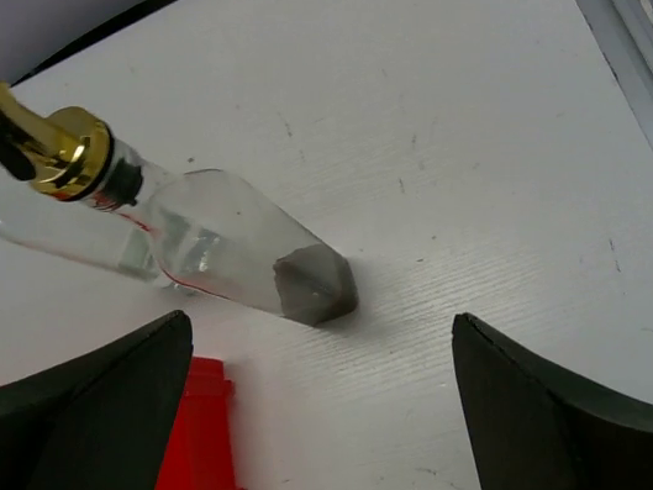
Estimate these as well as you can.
**What's the range from the camera to the surface at column 288, row 486? Give it in centimetres.**
38.2cm.

**I'd like the distance from the camera to the surface at column 590, row 37. Give it in centimetres.**
40.0cm.

**Find the depth of the surface at column 321, row 69. Give it in centimetres.**
48.6cm.

**What depth does the camera see the surface at column 637, row 336 at? Give it in centimetres.**
32.6cm.

